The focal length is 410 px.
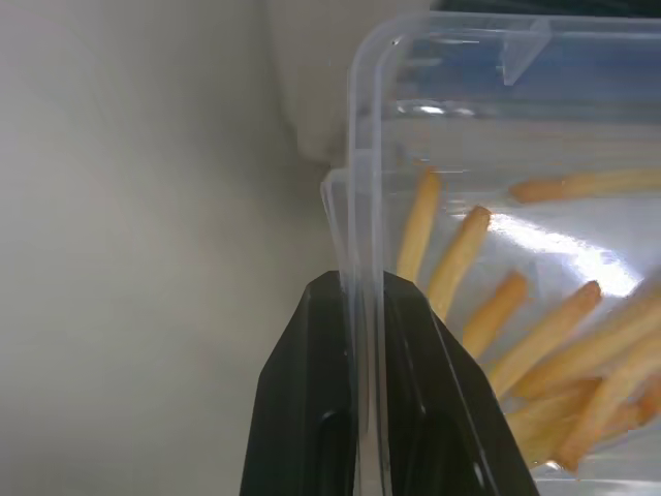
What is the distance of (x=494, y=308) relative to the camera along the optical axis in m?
0.125

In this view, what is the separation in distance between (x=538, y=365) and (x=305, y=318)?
0.089 m

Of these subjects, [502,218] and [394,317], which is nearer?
[394,317]

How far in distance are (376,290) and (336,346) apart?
0.064 feet

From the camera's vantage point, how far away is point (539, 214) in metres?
0.136

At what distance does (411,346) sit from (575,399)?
8.9 centimetres

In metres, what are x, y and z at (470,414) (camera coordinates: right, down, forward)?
(0.021, 0.024, 0.059)

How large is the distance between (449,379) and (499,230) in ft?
0.272

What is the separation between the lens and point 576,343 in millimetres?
125

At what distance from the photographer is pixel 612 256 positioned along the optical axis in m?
0.135

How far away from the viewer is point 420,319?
7.3cm

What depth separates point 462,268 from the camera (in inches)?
5.01

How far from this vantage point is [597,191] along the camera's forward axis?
13.9cm

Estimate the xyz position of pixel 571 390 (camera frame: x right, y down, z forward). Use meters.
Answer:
(0.074, 0.043, 0.124)

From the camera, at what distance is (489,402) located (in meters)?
0.063

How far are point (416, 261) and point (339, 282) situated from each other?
0.163ft

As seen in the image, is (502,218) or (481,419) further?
(502,218)

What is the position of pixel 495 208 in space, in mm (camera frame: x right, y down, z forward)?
(54, -14, 133)

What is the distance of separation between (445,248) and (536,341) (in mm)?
39

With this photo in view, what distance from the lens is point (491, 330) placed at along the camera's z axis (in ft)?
0.406

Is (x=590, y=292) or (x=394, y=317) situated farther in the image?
(x=590, y=292)
